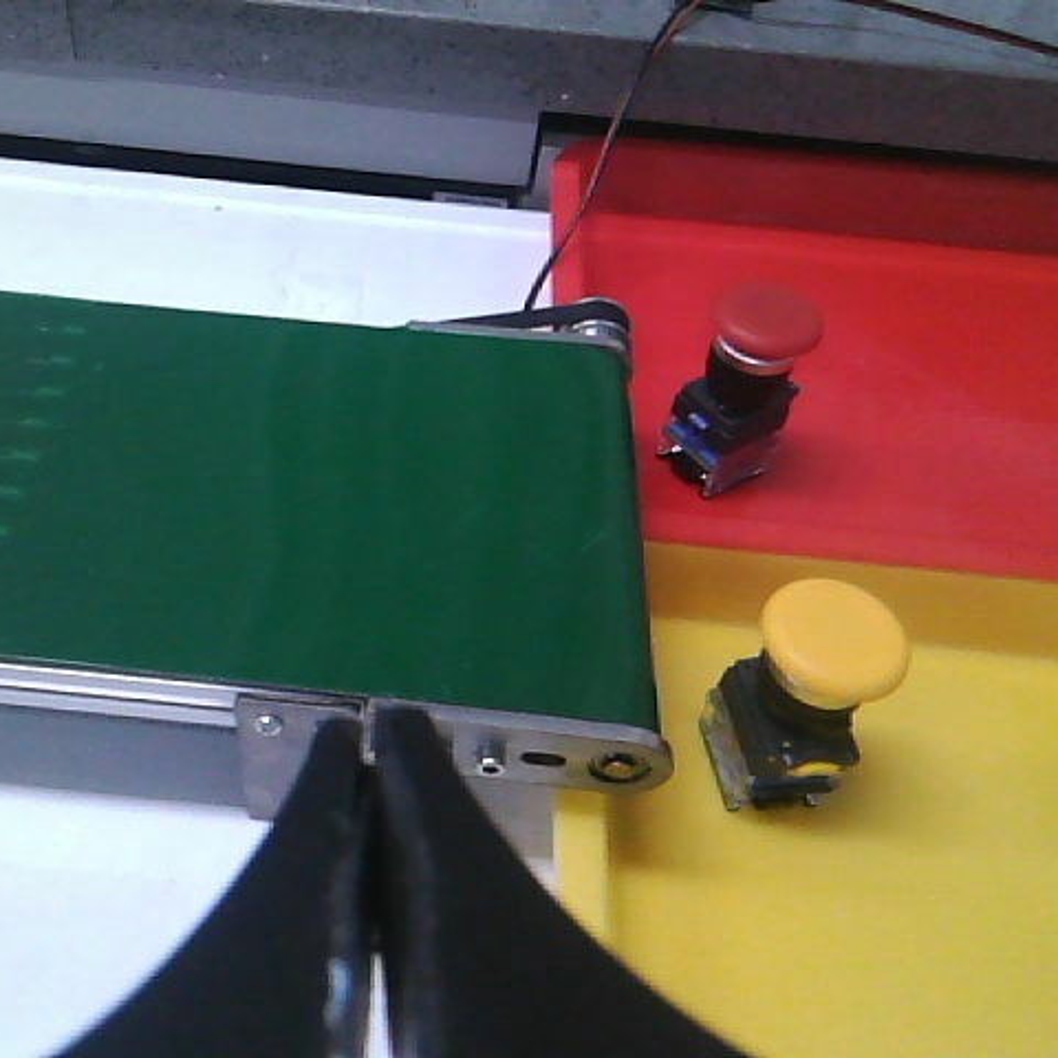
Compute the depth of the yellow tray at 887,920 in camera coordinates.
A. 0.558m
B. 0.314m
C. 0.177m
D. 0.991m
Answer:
B.
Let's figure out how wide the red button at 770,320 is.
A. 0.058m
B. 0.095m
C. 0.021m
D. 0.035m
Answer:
D.
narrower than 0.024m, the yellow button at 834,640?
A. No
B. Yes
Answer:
A.
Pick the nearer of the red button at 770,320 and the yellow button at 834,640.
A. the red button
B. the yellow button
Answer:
B.
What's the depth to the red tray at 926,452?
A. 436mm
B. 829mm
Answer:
A.
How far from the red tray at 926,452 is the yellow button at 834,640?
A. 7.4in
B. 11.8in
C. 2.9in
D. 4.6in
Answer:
A.
